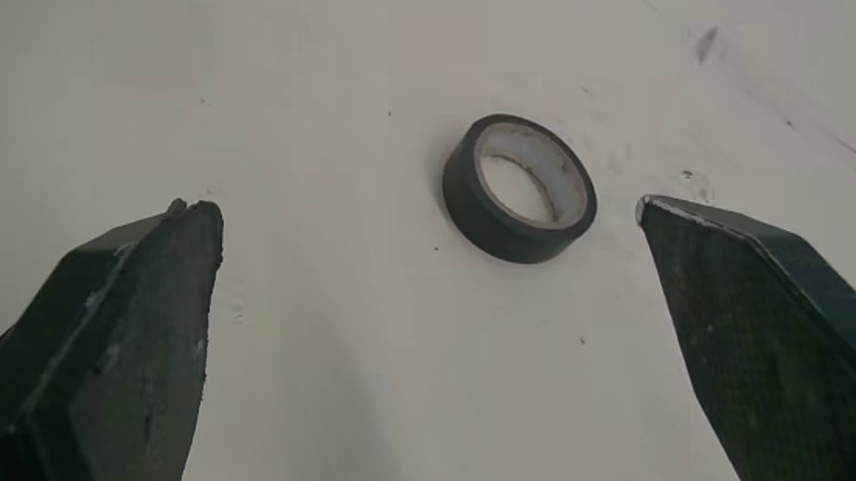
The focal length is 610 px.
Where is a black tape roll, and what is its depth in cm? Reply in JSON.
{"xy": [501, 231], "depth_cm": 18.1}
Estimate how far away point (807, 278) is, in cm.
6.5
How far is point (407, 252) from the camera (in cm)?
17.6
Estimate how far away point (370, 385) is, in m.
0.146
